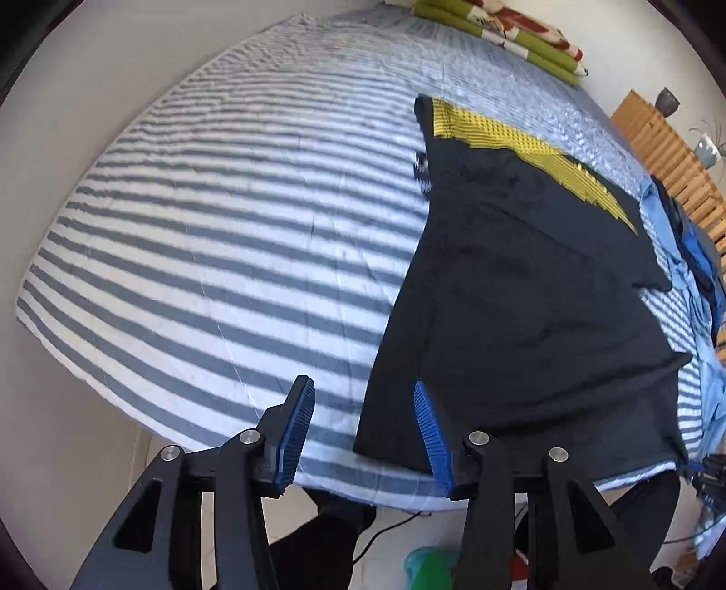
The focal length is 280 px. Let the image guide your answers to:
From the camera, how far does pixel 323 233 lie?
0.649ft

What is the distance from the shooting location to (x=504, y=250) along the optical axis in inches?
7.97

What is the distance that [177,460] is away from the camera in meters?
0.06

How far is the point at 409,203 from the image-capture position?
0.723 feet

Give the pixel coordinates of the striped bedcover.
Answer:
(226,254)

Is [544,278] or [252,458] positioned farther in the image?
[544,278]

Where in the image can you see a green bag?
(426,567)

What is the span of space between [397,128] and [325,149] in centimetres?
9.4

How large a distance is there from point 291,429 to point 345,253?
0.14 meters

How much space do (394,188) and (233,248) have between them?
0.14 metres

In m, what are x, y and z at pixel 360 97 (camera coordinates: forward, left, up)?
(0.285, 0.003, 0.273)

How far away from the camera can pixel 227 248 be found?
0.604 feet

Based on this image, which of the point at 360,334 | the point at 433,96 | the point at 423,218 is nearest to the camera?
the point at 360,334

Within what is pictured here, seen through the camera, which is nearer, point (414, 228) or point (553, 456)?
point (553, 456)

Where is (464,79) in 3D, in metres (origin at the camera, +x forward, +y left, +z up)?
(0.379, -0.197, 0.449)

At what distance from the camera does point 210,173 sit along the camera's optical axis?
210 mm

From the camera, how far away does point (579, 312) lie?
0.646ft

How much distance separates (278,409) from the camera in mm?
91

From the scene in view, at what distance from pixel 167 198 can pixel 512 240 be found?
0.31 m
